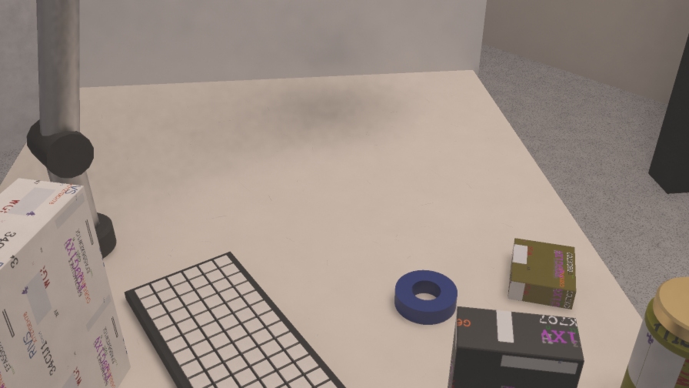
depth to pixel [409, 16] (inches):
48.0
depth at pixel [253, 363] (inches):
25.4
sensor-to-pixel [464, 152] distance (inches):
40.2
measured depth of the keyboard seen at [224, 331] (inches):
26.9
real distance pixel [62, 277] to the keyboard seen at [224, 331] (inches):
7.9
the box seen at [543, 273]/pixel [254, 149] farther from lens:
pixel [254, 149]
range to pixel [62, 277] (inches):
20.8
